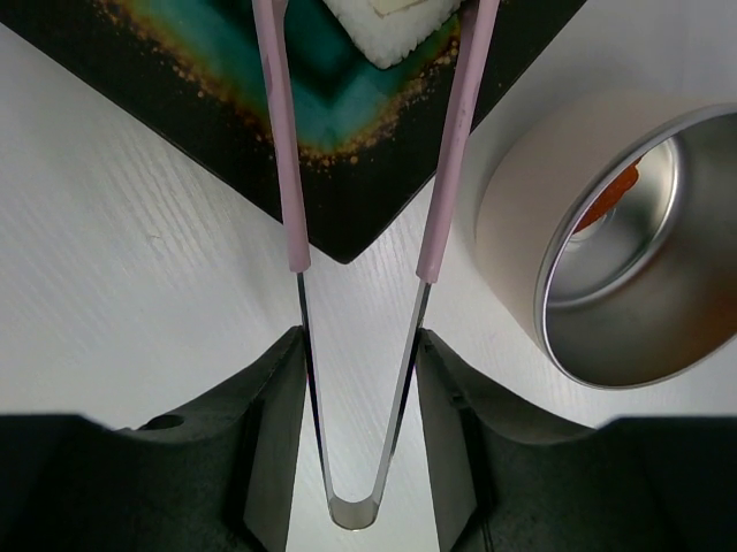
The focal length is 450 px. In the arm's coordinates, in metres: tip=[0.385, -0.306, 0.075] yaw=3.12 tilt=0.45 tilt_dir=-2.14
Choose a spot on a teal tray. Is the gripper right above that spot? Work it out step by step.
Teal tray: pixel (346, 196)
Spot straight below the gripper: (332, 261)
Offset right in the picture: about 0.002 m
Offset up in the picture: about 0.037 m
Picture right, in the arm's axes = (cos(yaw), sin(yaw)) = (cos(3.12), sin(3.12)) = (-1.000, 0.022)
Picture up, in the arm's axes = (-sin(yaw), cos(yaw)) = (-0.022, -1.000)
Move = offset right * picture right + offset up * picture up = 0.002 * (-1.000, 0.022) + 0.037 * (-0.022, -1.000) = (-0.003, -0.037) m
New position = tip + move = (0.385, -0.306) + (-0.003, -0.037) = (0.382, -0.343) m
Distance to move = sqrt((-0.003)^2 + (-0.037)^2) = 0.037 m
Lined up (within 0.02 m)? 0.037 >= 0.02, so no
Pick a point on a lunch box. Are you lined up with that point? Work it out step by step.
Lunch box: pixel (518, 219)
Spot straight below the gripper: (332, 261)
Offset right in the picture: about 0.067 m
Offset up in the picture: about 0.027 m
Picture right, in the arm's axes = (cos(yaw), sin(yaw)) = (cos(3.12), sin(3.12)) = (-1.000, 0.022)
Picture up, in the arm's axes = (-sin(yaw), cos(yaw)) = (-0.022, -1.000)
Move = offset right * picture right + offset up * picture up = 0.067 * (-1.000, 0.022) + 0.027 * (-0.022, -1.000) = (-0.068, -0.026) m
New position = tip + move = (0.385, -0.306) + (-0.068, -0.026) = (0.317, -0.332) m
Distance to move = sqrt((-0.068)^2 + (-0.026)^2) = 0.073 m
Lined up (within 0.02 m)? 0.073 >= 0.02, so no
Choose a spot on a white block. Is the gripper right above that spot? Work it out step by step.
White block: pixel (386, 29)
Spot straight below the gripper: (332, 261)
Offset right in the picture: about 0.015 m
Offset up in the picture: about 0.091 m
Picture right, in the arm's axes = (cos(yaw), sin(yaw)) = (cos(3.12), sin(3.12)) = (-1.000, 0.022)
Picture up, in the arm's axes = (-sin(yaw), cos(yaw)) = (-0.022, -1.000)
Move = offset right * picture right + offset up * picture up = 0.015 * (-1.000, 0.022) + 0.091 * (-0.022, -1.000) = (-0.017, -0.091) m
New position = tip + move = (0.385, -0.306) + (-0.017, -0.091) = (0.368, -0.397) m
Distance to move = sqrt((-0.017)^2 + (-0.091)^2) = 0.093 m
Lined up (within 0.02 m)? 0.093 >= 0.02, so no
